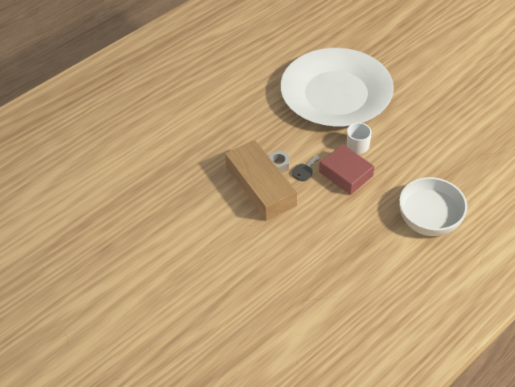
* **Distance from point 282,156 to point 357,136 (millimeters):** 107
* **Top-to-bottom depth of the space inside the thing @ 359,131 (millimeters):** 23
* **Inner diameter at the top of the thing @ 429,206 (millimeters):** 75
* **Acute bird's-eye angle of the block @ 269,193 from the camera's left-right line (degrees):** 59
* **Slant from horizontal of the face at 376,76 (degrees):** 21
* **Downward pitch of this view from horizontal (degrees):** 52
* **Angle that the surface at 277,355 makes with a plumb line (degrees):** 90
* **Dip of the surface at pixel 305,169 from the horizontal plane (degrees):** 1
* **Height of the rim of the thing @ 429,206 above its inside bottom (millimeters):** 17
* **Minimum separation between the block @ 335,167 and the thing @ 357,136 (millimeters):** 11
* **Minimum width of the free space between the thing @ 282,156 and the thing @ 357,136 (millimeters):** 79
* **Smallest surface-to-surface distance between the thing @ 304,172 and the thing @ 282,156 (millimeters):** 5
